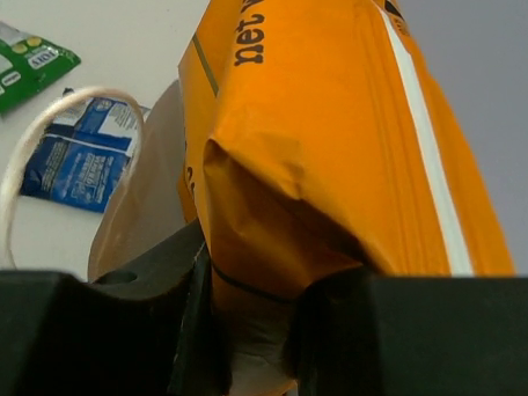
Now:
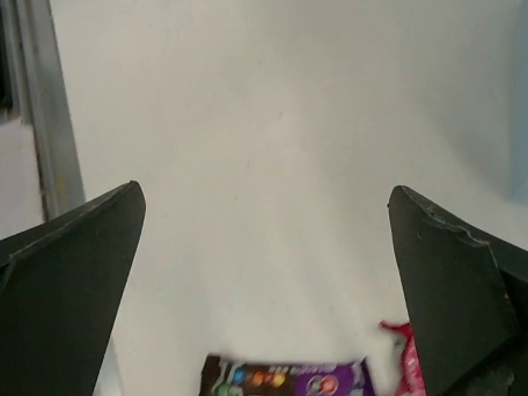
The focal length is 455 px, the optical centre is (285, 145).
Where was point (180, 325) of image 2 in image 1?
out of view
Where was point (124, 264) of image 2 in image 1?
on the gripper
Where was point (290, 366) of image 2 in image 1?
out of view
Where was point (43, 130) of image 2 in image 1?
out of view
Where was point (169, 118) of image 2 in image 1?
out of view
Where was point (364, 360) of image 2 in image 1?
out of view
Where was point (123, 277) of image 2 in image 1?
on the gripper
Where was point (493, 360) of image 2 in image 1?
on the gripper
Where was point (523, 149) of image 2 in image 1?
out of view
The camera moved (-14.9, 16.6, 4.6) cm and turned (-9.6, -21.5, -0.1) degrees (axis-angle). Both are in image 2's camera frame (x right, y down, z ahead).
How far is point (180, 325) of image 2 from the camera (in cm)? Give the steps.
In image 1: out of view, so can't triangulate
Depth ≈ 36.5 cm
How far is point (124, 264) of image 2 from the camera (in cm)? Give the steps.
In image 1: it moves with the camera, so can't triangulate
Depth ≈ 13.5 cm
